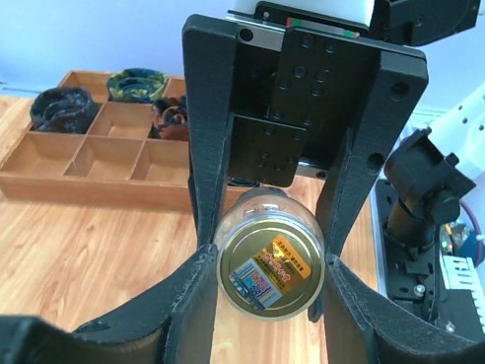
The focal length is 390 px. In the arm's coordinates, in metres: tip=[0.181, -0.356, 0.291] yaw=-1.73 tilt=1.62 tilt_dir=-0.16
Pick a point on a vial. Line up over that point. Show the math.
Vial: pixel (268, 237)
Going straight down, the gripper lands at: (271, 258)
Offset right in the picture ≈ -0.001 m
Offset up in the picture ≈ 0.002 m
Picture right, in the arm's axes = (cos(yaw), sin(yaw)) = (cos(-1.73), sin(-1.73)) = (-0.159, -0.987)
Picture up, in the arm's axes = (-sin(yaw), cos(yaw)) = (0.987, -0.159)
Move = offset right × picture right + offset up × picture up = -0.001 × (-0.159, -0.987) + 0.002 × (0.987, -0.159) = (0.002, 0.001) m
New position = tip + move = (0.181, -0.356) + (0.002, 0.001) = (0.183, -0.355) m
Length of the move = √(0.002² + 0.001²) = 0.002 m
Lined up to begin with (within 0.02 m)? 0.002 < 0.02, so yes
